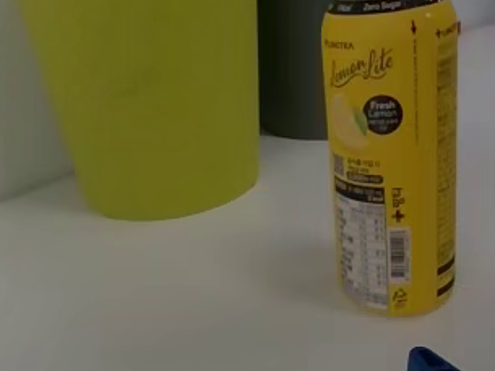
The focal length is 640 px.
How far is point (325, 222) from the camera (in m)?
0.463
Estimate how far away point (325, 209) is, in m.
0.482
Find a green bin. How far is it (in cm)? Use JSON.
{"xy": [146, 59], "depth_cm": 44.8}
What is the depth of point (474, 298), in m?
0.346
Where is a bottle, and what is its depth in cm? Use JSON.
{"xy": [390, 130], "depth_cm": 30.1}
